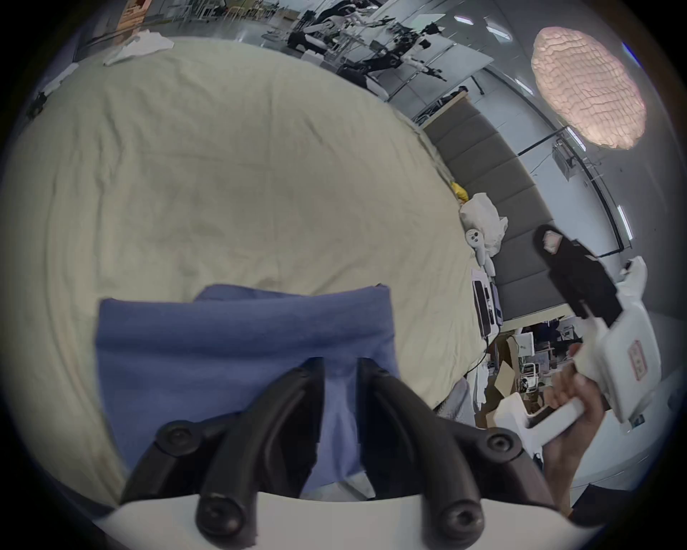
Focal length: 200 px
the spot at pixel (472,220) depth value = 0.601 meters.
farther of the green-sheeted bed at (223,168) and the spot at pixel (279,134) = The spot at pixel (279,134).
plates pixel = Not in view.
